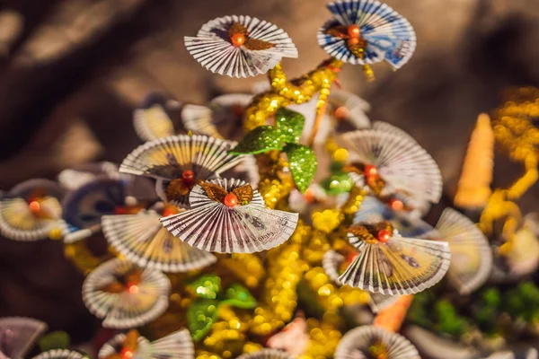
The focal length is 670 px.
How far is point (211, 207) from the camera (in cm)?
38.9
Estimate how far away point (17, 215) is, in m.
0.558
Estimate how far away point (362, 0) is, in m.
0.467
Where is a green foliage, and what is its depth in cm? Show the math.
Pixel: (301, 164)
Endpoints: (296, 144), (306, 188)
Apparent size = √((306 − 296)² + (188 − 144)²) = 45 px
Real size ≈ 3.0 cm
Distance = focal length × real size / apparent size = 670 × 3.0 / 45 = 44.7 cm
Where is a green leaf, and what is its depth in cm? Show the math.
Pixel: (260, 141)
Endpoints: (229, 152), (280, 135)
Apparent size = √((280 − 229)² + (152 − 135)²) = 54 px
Real size ≈ 3.5 cm
Distance = focal length × real size / apparent size = 670 × 3.5 / 54 = 43.4 cm
